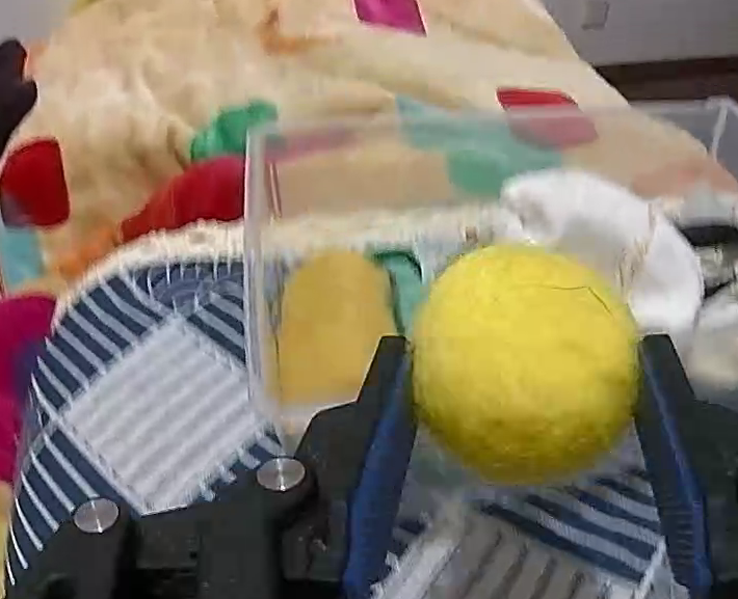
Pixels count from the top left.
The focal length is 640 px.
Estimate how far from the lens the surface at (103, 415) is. 24.3 cm
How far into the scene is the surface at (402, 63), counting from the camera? 60.9 cm
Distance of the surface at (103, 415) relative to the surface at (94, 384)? 1.9 cm
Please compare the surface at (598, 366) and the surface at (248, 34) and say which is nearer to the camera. the surface at (598, 366)
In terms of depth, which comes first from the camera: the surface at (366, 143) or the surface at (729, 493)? the surface at (729, 493)
